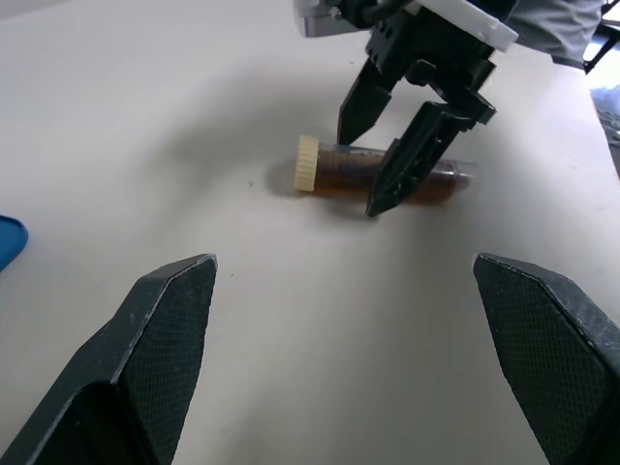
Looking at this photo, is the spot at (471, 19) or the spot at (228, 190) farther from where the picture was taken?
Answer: the spot at (228, 190)
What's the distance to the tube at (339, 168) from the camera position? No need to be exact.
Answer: 23 cm
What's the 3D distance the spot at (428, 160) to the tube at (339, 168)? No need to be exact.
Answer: 6 cm
